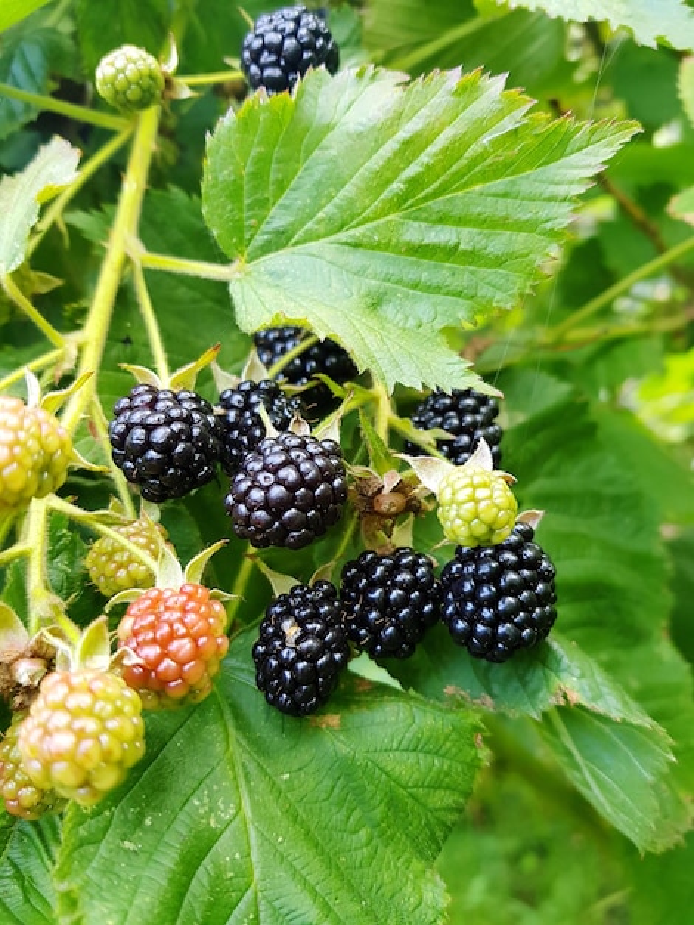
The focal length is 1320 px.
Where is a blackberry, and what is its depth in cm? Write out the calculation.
Position in the image: (300, 649)
Endpoints: (290, 714), (318, 581)
Span in the image = √((318 - 290)² + (714 - 581)²) = 136 px
Actual span ≈ 2.3 cm
Depth = focal length · actual span / span in the image = 1320 · 2.3 / 136 = 22.3 cm
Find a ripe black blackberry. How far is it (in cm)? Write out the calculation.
Position in the image: (499, 596)
Endpoints: (471, 653), (532, 528)
Span in the image = √((532 - 471)² + (653 - 528)²) = 139 px
Actual span ≈ 2.4 cm
Depth = focal length · actual span / span in the image = 1320 · 2.4 / 139 = 22.8 cm
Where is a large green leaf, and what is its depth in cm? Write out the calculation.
Position in the image: (394, 209)
Endpoints: (214, 232), (628, 138)
Span in the image = √((628 - 214)² + (232 - 138)²) = 425 px
Actual span ≈ 7.9 cm
Depth = focal length · actual span / span in the image = 1320 · 7.9 / 425 = 24.5 cm
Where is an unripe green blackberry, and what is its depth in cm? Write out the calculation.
Position in the image: (81, 735)
Endpoints: (59, 794), (107, 673)
Span in the image = √((107 - 59)² + (794 - 673)²) = 130 px
Actual span ≈ 1.9 cm
Depth = focal length · actual span / span in the image = 1320 · 1.9 / 130 = 19.3 cm
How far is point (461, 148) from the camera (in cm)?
24.3
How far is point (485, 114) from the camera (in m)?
0.24
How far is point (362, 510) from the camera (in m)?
0.23
